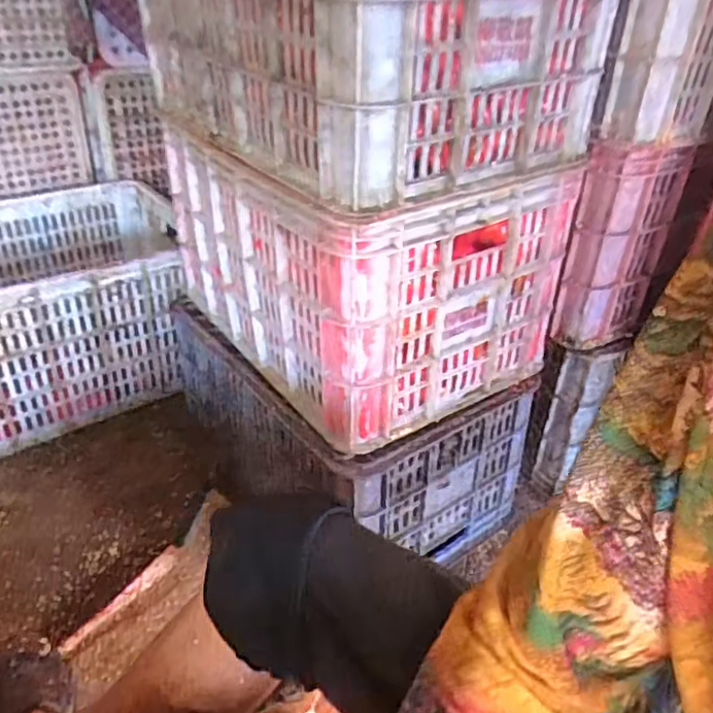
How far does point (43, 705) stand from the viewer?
66.8 cm

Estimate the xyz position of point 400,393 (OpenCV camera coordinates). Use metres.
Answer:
(0.048, 0.040, 0.698)

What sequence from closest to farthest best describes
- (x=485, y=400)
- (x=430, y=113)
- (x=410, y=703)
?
(x=410, y=703), (x=430, y=113), (x=485, y=400)

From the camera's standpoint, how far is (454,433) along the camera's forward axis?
750 mm

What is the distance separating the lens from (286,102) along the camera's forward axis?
0.547 metres

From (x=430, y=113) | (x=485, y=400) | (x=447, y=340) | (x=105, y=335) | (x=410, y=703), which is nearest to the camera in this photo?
(x=410, y=703)

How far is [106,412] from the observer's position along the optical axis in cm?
97.0

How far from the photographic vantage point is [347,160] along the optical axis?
1.723 feet

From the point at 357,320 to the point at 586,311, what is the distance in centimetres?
37.3

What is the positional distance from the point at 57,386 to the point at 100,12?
1.612 feet

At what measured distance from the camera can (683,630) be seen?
26.8cm

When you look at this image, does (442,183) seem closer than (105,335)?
Yes

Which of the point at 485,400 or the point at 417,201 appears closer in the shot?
the point at 417,201

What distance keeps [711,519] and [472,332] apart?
479 mm

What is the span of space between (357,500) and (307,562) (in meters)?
0.244

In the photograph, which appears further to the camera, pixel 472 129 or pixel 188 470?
pixel 188 470

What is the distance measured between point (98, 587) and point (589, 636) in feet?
2.328

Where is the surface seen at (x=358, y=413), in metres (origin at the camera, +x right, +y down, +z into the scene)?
(0.002, 0.062, 0.688)

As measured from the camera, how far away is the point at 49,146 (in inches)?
35.87

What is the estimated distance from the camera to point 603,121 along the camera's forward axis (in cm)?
72.0

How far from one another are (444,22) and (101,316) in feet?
1.931

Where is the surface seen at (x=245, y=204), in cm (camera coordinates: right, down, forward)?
(-11.3, -15.5, 64.8)

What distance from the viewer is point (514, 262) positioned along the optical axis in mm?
703
